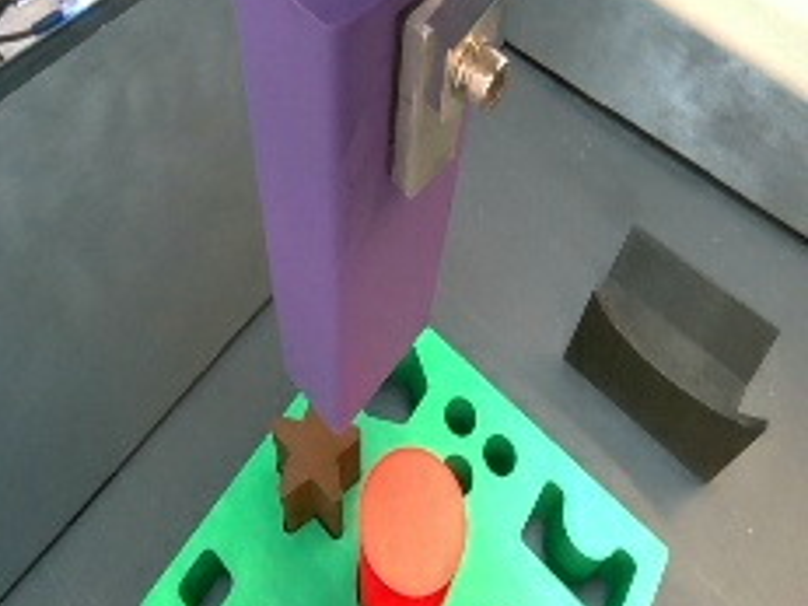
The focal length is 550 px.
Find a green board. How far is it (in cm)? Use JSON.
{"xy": [582, 509], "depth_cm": 34.7}
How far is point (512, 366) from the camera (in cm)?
45.0
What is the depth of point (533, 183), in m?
0.542
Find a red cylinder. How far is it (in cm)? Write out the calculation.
Position in the image: (410, 541)
Edge pixels: (362, 548), (463, 548)
Size in pixels = 463 − 362 = 101 px
Physical size ≈ 4.5 cm
Depth = focal length × physical size ÷ size in pixels = 550 × 4.5 ÷ 101 = 24.5 cm
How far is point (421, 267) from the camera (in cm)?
22.2
